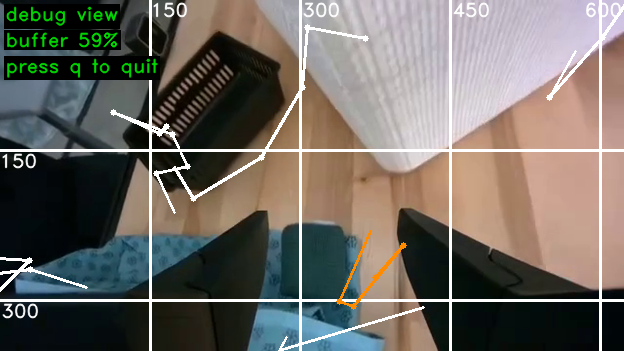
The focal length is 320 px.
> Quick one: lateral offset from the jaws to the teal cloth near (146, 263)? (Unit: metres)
left: 0.171 metres
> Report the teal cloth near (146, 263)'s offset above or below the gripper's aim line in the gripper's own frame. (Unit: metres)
down: 0.135 metres
